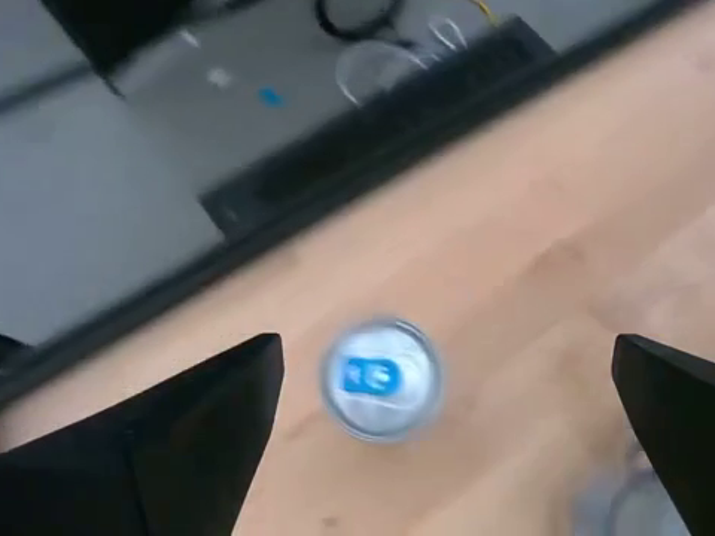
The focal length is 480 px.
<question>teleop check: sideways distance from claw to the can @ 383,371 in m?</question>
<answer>0.022 metres to the left.</answer>
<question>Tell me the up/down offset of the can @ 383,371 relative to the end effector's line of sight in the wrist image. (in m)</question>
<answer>0.050 metres down.</answer>
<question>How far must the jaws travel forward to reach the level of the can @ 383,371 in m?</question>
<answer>~0.074 metres.</answer>
